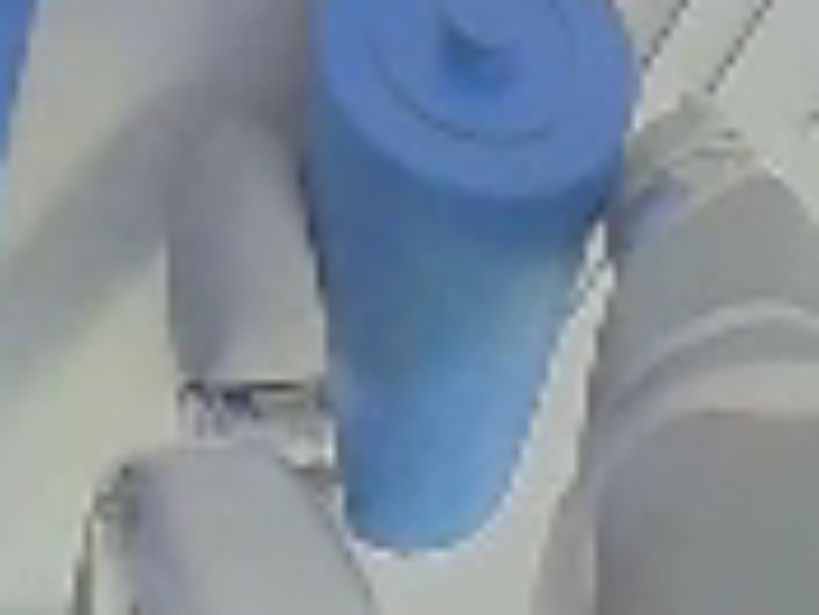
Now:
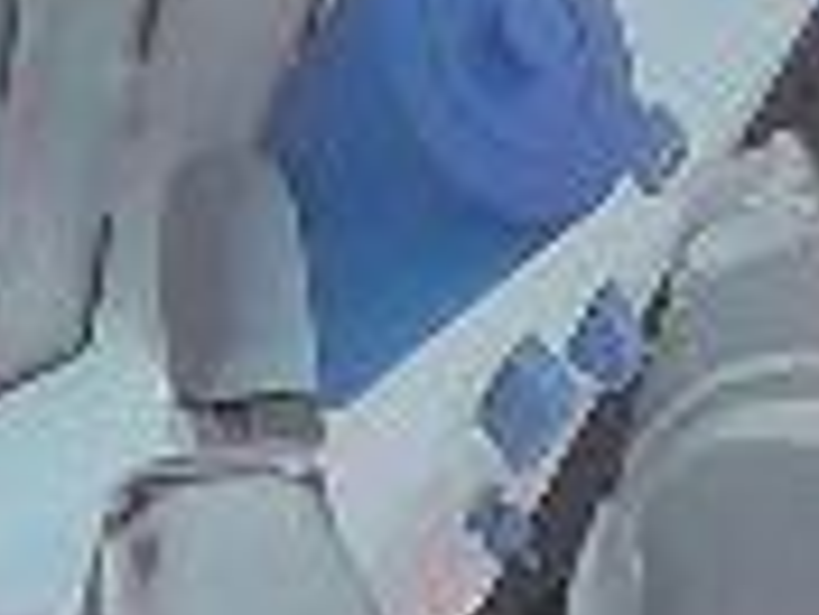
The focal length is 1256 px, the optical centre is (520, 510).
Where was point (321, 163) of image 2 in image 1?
moved
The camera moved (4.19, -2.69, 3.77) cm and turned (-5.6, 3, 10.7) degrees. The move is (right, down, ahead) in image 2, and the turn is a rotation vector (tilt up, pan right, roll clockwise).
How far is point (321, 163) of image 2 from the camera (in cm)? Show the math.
Same point in image 1: it moved, so can't triangulate
Estimated depth: about 12.1 cm
